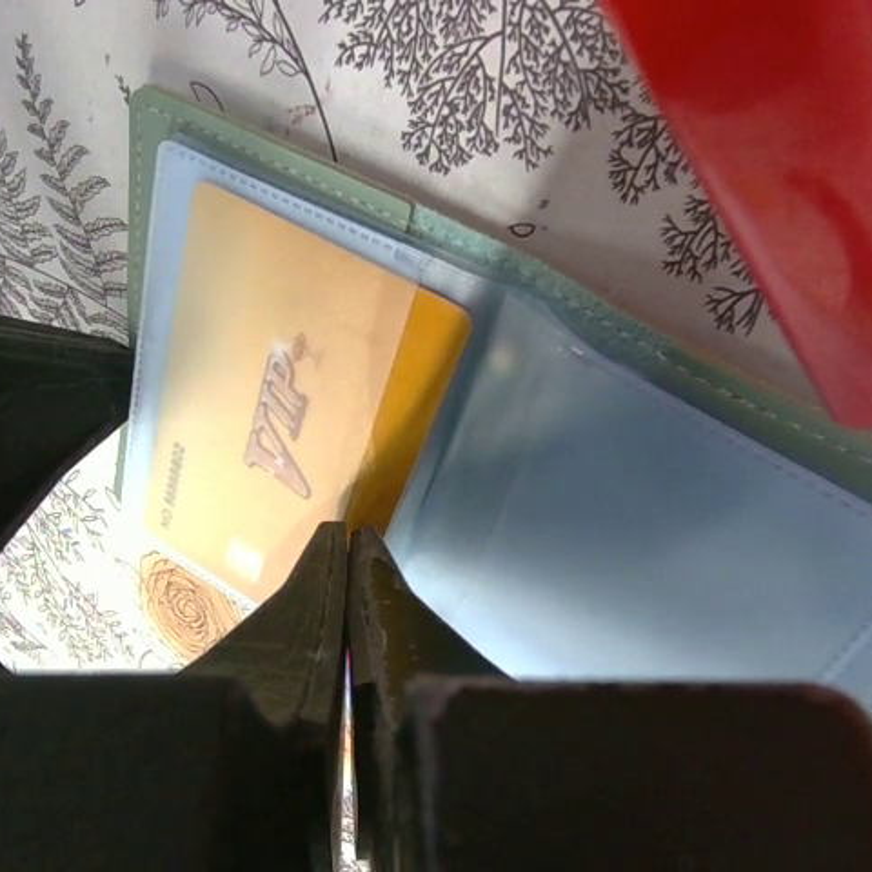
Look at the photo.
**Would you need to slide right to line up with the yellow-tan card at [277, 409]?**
Nope.

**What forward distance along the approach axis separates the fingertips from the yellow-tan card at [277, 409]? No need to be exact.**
2 cm from the fingertips.

